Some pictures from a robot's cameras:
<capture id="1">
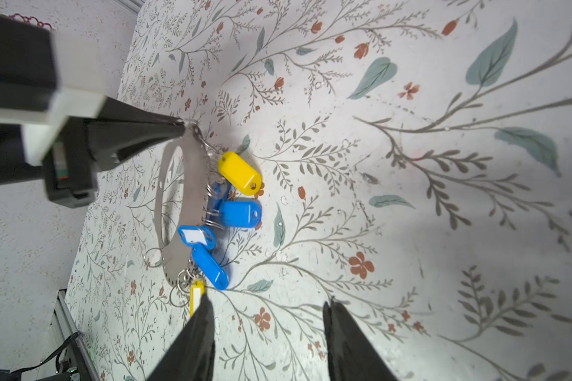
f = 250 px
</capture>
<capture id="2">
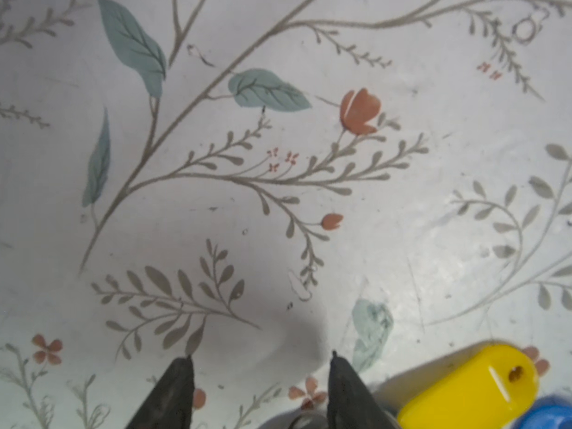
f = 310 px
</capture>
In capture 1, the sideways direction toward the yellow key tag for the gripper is left.
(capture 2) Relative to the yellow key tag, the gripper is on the left.
